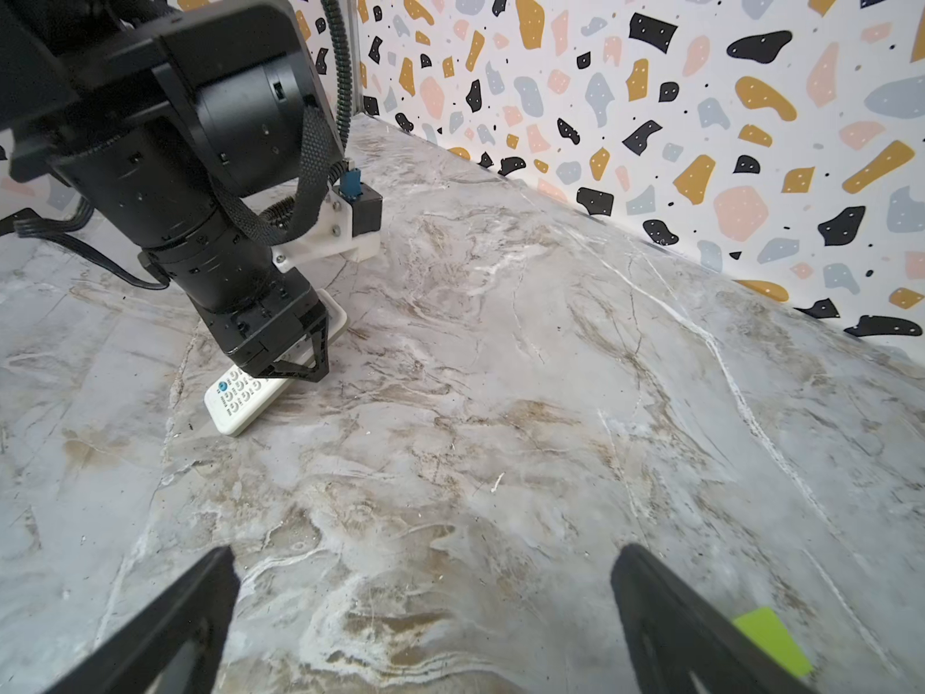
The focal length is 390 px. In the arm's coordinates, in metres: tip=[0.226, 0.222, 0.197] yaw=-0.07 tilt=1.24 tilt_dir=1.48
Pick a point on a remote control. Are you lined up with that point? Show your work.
Remote control: pixel (237, 398)
Spot straight below the gripper: (411, 673)
Offset right in the image ~ -0.142 m
Offset up in the image ~ 0.160 m
Image right, in the arm's axes = (cos(yaw), sin(yaw)) = (cos(-0.07), sin(-0.07)) = (0.998, -0.070)
Image up, in the arm's axes = (-sin(yaw), cos(yaw)) = (0.070, 0.998)
Move = offset right * image right + offset up * image up = -0.142 * (0.998, -0.070) + 0.160 * (0.070, 0.998) = (-0.131, 0.170) m
Target = tip + move = (0.226, 0.222) + (-0.131, 0.170) = (0.095, 0.392) m
Distance to move = sqrt((-0.131)**2 + 0.170**2) = 0.215 m
Lined up (within 0.02 m)? 0.215 >= 0.02, so no
